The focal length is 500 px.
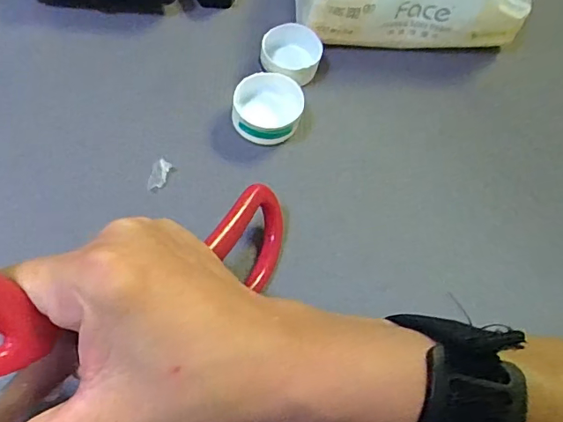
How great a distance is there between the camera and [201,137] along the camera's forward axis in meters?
0.299

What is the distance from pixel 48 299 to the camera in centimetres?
14.8

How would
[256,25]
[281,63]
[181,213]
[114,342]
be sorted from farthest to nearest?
[256,25] > [281,63] > [181,213] > [114,342]

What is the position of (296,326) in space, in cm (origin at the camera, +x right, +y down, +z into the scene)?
(0.5, 4.1, 18.5)

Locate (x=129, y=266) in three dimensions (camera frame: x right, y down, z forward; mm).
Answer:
(-48, 18, 153)

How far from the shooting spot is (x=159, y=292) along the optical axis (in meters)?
0.155

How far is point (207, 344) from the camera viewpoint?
0.516 ft

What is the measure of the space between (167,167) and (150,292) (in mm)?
143

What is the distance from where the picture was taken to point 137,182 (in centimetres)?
28.0

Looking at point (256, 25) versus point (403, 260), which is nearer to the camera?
point (403, 260)

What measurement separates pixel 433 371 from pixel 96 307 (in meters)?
0.116

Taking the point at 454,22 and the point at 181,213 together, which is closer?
the point at 181,213

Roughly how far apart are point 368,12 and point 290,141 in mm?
95

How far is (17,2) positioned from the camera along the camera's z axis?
0.325 meters

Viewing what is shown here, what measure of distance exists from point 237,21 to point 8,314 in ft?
0.871

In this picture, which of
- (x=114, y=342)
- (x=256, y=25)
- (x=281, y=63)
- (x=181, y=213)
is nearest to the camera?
(x=114, y=342)

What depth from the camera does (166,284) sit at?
0.160 metres

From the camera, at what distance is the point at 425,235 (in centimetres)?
30.0

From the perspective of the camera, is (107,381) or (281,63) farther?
(281,63)

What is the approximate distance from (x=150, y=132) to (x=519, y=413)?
0.744 feet

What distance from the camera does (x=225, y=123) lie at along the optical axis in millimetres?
306

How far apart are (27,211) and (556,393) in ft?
0.830

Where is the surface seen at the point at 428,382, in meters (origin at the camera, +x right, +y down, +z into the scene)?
(0.049, 0.058, 0.182)
